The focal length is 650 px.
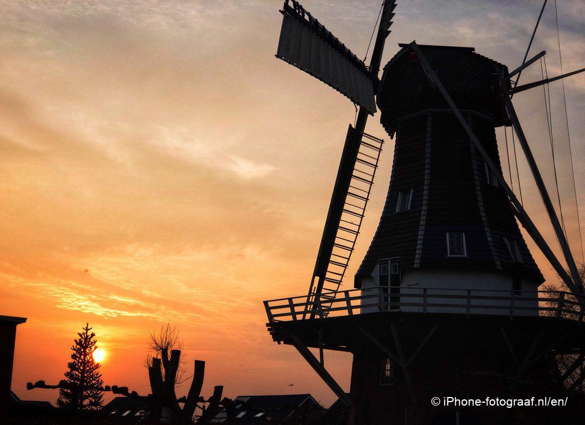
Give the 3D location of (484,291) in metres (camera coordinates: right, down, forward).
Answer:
(6.52, 2.69, 22.12)

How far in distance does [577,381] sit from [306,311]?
9.31 meters

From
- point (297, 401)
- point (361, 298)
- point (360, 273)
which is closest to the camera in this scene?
point (361, 298)

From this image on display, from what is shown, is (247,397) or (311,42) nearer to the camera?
(311,42)

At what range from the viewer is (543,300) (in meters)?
19.7

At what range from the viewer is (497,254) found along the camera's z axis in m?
22.5

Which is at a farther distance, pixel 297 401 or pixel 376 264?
pixel 297 401

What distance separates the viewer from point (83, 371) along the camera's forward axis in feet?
187

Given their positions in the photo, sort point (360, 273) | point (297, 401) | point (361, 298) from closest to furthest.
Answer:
point (361, 298) → point (360, 273) → point (297, 401)

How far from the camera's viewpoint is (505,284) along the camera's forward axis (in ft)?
73.6

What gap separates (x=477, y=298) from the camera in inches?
804

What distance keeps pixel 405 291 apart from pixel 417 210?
125 inches

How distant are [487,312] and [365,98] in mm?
9602

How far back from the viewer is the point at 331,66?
25031 millimetres

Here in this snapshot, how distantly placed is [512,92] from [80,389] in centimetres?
2073

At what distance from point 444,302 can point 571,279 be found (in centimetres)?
435

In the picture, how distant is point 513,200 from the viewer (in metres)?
22.9

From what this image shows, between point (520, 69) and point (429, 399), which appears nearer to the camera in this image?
point (429, 399)

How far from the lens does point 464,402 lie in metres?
21.6

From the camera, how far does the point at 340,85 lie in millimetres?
24906

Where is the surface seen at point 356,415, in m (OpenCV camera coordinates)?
(2.32, 7.40, 23.73)

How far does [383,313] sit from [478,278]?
392 centimetres

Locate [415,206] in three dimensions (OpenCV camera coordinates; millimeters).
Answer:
(4551, -232, 24109)
